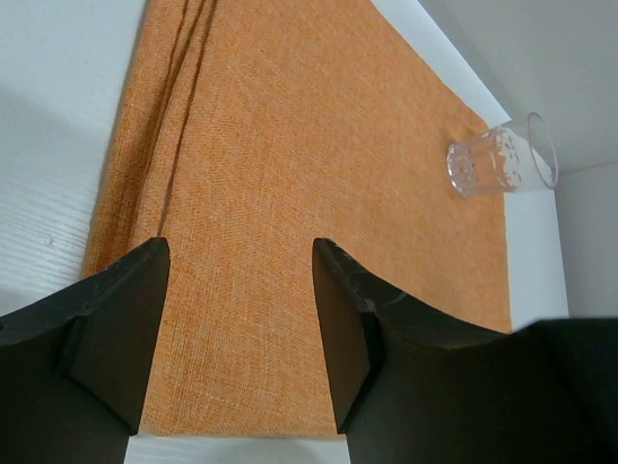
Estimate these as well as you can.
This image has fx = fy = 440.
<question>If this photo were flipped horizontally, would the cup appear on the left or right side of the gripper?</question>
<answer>Left</answer>
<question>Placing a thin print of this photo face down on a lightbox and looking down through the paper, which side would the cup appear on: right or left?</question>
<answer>Left</answer>
